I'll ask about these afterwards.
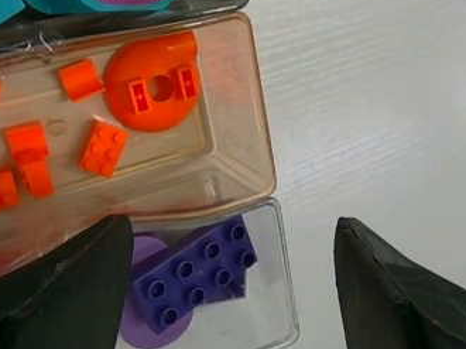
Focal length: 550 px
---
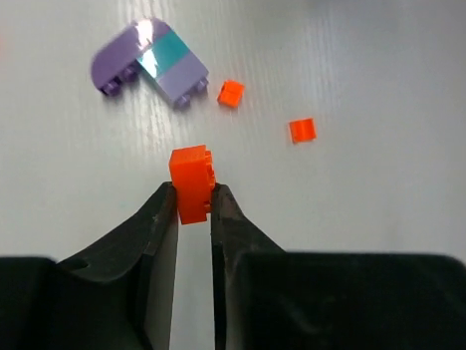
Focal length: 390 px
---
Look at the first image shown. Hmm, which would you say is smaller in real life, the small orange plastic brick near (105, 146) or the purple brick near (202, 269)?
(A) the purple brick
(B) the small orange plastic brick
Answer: B
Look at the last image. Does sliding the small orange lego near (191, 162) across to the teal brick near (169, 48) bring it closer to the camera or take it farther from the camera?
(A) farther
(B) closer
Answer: A
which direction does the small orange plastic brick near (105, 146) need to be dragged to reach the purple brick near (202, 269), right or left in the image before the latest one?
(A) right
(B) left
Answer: A
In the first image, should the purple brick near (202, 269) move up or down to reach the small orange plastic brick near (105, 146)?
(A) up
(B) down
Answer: A
